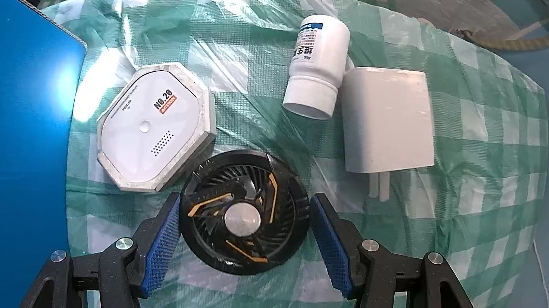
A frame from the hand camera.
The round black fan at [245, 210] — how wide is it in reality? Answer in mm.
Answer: Just about 57 mm.
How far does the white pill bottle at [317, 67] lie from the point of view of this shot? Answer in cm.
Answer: The camera is 10.2 cm from the white pill bottle at [317, 67].
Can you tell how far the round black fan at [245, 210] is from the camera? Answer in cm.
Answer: Somewhere near 9.6 cm.
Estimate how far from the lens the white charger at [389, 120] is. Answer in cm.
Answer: Roughly 9.7 cm.
